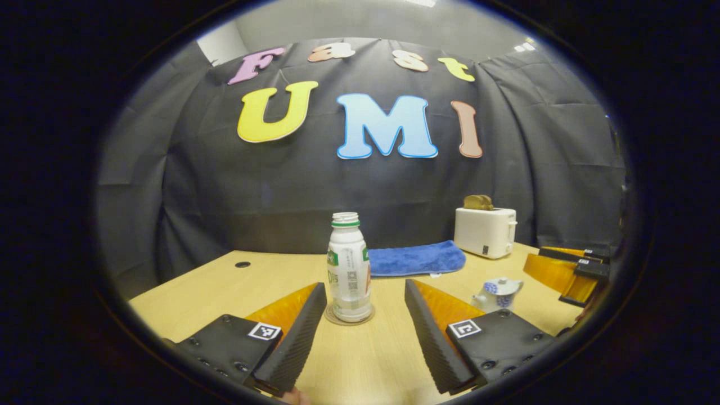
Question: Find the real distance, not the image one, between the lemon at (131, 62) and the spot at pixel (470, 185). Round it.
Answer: I can't see the lemon here.

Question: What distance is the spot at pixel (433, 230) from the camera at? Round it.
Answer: The range from the camera to the spot at pixel (433, 230) is 0.63 m.

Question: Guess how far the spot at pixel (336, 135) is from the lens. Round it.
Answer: The z-distance from the camera to the spot at pixel (336, 135) is 0.60 m.

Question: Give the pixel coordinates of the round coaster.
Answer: (348, 323)

